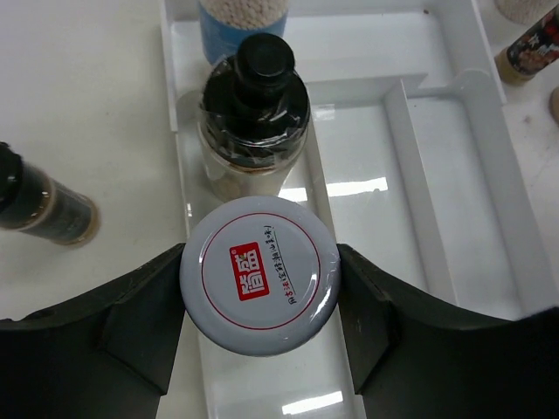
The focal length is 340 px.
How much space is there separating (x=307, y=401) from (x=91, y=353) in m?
0.219

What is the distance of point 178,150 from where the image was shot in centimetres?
24.2

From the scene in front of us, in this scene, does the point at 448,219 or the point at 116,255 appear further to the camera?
the point at 448,219

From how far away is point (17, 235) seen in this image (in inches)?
9.84

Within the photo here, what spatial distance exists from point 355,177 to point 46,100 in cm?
26.2

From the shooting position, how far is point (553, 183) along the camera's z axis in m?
0.315

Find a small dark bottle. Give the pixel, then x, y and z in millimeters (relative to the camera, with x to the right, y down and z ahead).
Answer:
[43, 205], at (-126, -5, 185)

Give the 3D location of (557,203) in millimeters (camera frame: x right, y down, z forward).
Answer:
(263, -10, 311)

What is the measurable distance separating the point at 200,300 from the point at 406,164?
0.228 metres

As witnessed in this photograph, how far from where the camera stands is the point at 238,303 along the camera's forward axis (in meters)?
0.124

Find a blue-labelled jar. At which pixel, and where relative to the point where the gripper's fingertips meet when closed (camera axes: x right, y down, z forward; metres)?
(243, 22), offset (-0.013, -0.129, 0.049)

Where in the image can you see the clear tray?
[411,148]

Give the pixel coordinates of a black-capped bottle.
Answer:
(256, 105)

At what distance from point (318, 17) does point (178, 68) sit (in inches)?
5.58

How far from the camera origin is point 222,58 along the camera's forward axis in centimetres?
23.3

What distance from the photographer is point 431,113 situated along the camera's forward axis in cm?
31.0

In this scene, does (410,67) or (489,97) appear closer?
(489,97)

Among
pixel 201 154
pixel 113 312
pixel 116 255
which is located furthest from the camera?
pixel 201 154

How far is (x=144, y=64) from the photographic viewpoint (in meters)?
0.292

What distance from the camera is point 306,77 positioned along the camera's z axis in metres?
0.306

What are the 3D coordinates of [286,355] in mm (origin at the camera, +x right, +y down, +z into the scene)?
(10, 105, 253)
